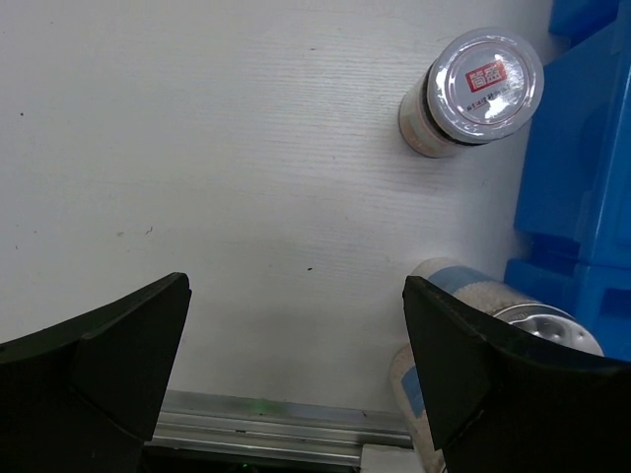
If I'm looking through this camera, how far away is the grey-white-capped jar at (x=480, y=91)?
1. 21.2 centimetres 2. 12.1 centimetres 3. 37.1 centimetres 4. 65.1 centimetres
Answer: 1. 21.2 centimetres
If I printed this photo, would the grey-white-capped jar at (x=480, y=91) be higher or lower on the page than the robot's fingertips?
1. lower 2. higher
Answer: 2. higher
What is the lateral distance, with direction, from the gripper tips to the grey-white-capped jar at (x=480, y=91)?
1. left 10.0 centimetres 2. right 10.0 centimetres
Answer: 2. right 10.0 centimetres
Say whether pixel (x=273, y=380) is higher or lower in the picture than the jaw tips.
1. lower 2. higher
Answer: 1. lower
